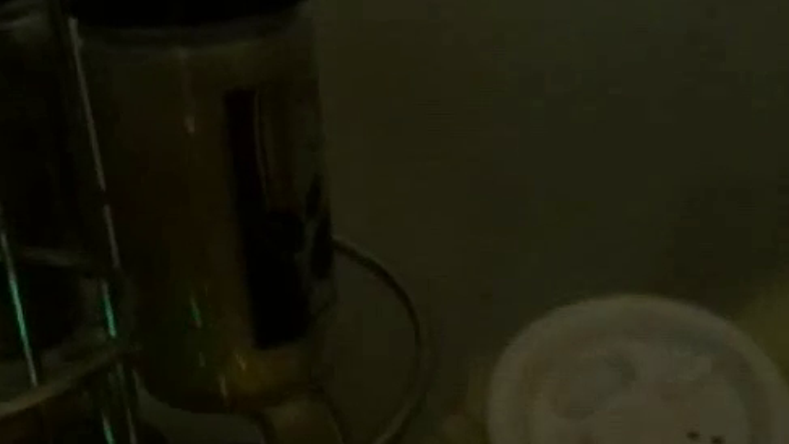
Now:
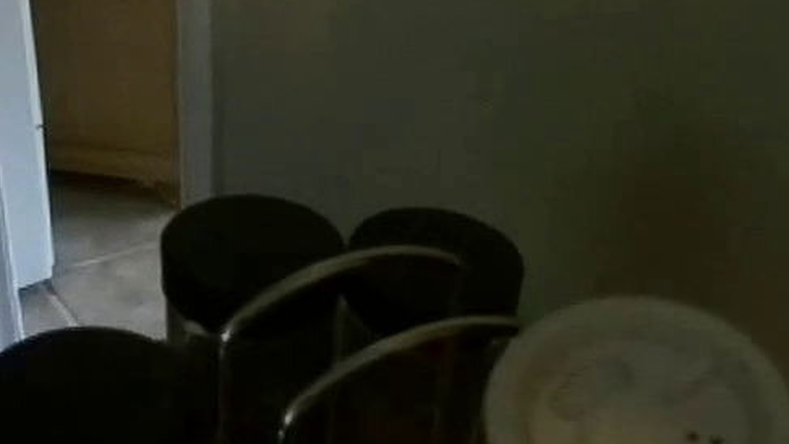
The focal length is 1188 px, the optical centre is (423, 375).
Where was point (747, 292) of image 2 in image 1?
[415, 81]
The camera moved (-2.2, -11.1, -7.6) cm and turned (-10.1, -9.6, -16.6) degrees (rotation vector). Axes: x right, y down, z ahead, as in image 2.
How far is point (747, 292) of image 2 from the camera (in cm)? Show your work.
Match in image 1: (415, 81)
Lens distortion: small
With the camera's turn undone = (415, 81) rotated by (10.1, 9.6, 16.6) degrees = (743, -119)
Parallax in y = -119 - 292 = -411 px
Pixels from centre = -119 - 375 = -494 px
Depth = (focal length · move down - pixels from centre · move ahead) / parallax = (1188 · (-11.1) - (-494) · (-7.6)) / (-411) = (-13186.8 - 3754.4) / (-411) = -16941.2 / (-411) = 41.2 cm
